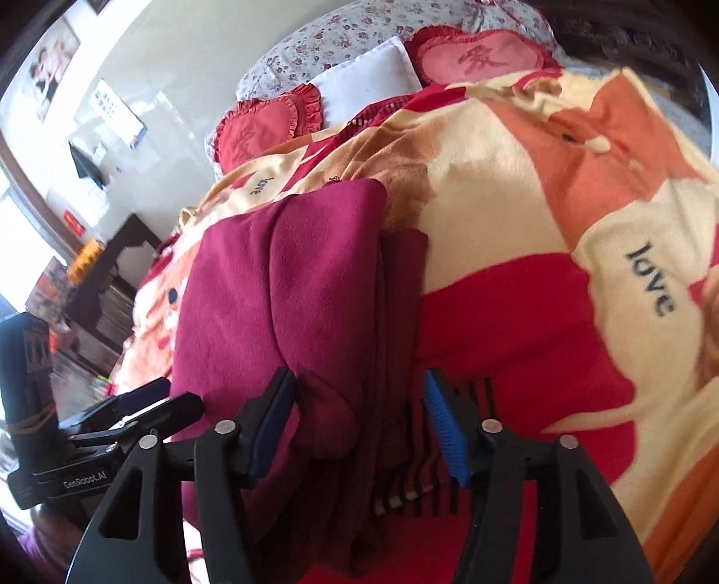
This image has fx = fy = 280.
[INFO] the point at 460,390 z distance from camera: 5 in.
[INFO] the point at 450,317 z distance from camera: 6 in.
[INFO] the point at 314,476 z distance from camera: 4 in.
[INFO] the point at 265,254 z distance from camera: 6 in.
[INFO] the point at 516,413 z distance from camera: 4 in.
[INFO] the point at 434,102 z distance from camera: 11 in.
